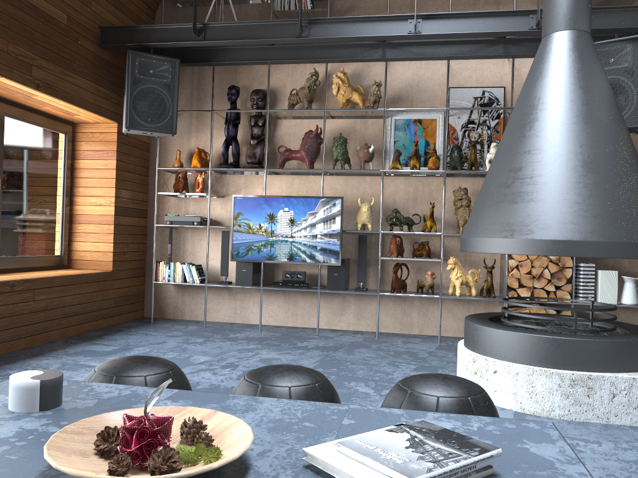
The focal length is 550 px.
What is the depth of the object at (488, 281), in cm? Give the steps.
Opposite edges: (484, 258), (483, 297)
Real size ≈ 35.7 cm
Size in the image = √((484 - 483)² + (297 - 258)²) = 39 px
Depth = focal length × real size / size in the image = 550 × 35.7 / 39 = 503.5 cm
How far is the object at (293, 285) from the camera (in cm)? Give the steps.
Opposite edges: (272, 283), (309, 285)
Real size ≈ 36.8 cm
Size in the image = √((309 - 272)² + (285 - 283)²) = 37 px
Depth = focal length × real size / size in the image = 550 × 36.8 / 37 = 547.0 cm
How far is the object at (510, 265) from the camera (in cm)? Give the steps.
Opposite edges: (500, 262), (518, 262)
Real size ≈ 17.0 cm
Size in the image = 518 - 500 = 18 px
Depth = focal length × real size / size in the image = 550 × 17.0 / 18 = 519.4 cm
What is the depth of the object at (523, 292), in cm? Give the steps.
Opposite edges: (515, 290), (532, 290)
Real size ≈ 16.0 cm
Size in the image = 532 - 515 = 17 px
Depth = focal length × real size / size in the image = 550 × 16.0 / 17 = 517.6 cm
